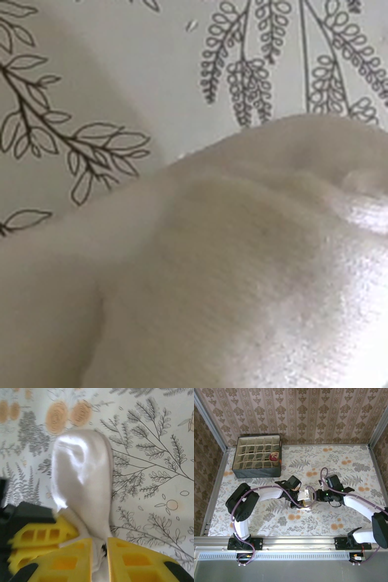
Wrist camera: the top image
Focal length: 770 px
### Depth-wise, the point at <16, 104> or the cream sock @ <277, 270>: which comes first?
cream sock @ <277, 270>

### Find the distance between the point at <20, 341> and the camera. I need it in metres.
0.104

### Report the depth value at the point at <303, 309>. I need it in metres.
0.079

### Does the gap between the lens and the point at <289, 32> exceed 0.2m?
no

